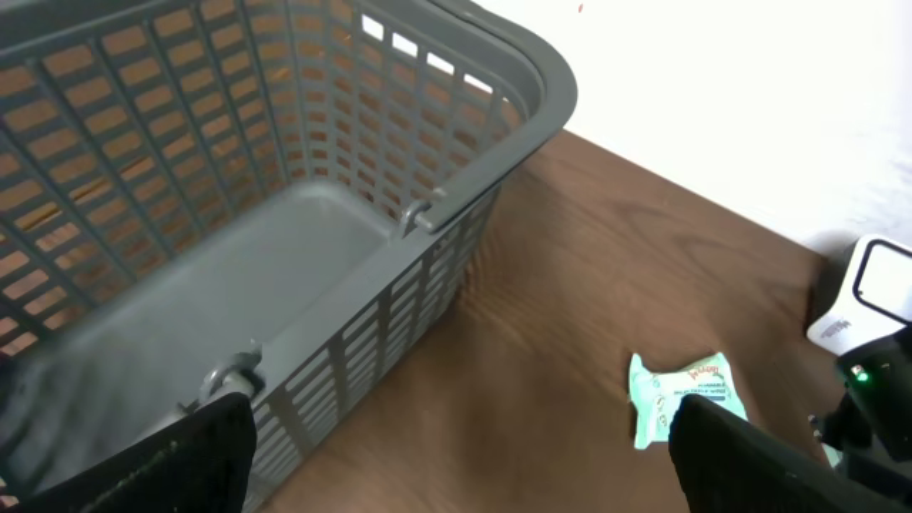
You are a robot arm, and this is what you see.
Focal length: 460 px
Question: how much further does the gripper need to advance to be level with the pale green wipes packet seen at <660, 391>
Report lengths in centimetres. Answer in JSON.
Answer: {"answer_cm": 26}

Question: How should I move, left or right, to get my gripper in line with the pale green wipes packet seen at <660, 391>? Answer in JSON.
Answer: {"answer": "right"}

